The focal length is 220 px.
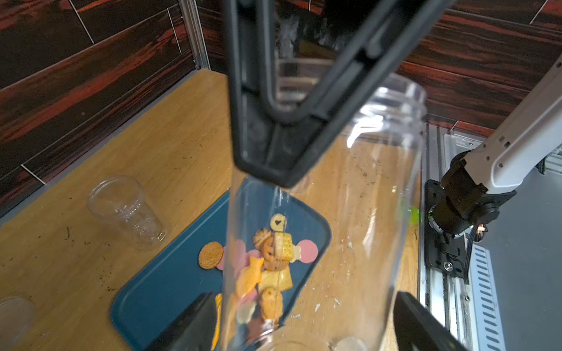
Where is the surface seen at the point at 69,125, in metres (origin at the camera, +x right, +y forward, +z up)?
(-0.425, 0.498, 0.096)

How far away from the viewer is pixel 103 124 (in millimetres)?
560

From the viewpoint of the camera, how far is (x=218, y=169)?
50.9 cm

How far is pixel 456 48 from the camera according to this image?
1.581 ft

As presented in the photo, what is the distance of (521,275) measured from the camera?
0.369 metres

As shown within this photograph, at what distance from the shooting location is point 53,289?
368 millimetres

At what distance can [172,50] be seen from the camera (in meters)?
0.678

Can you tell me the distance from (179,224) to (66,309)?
17.4cm

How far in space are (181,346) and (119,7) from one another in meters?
0.673

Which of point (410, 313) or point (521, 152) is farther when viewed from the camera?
point (521, 152)

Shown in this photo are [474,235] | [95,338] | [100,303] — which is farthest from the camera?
[474,235]

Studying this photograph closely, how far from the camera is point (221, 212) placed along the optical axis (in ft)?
1.453

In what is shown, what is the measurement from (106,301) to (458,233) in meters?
0.598

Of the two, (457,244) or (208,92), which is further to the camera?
(208,92)

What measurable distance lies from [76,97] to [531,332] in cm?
91.0

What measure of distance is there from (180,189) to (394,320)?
460 millimetres

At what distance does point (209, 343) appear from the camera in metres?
0.093

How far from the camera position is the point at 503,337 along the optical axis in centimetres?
31.5

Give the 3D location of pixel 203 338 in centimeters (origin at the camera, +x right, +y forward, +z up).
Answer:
(-2.9, 8.7, -5.8)

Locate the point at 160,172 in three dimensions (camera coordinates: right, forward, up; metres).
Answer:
(-0.251, 0.502, 0.005)

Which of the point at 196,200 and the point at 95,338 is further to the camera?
the point at 196,200

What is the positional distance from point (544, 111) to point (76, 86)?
29.97 inches

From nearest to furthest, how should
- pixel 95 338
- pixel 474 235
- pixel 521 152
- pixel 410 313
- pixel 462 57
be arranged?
pixel 410 313 < pixel 521 152 < pixel 95 338 < pixel 474 235 < pixel 462 57
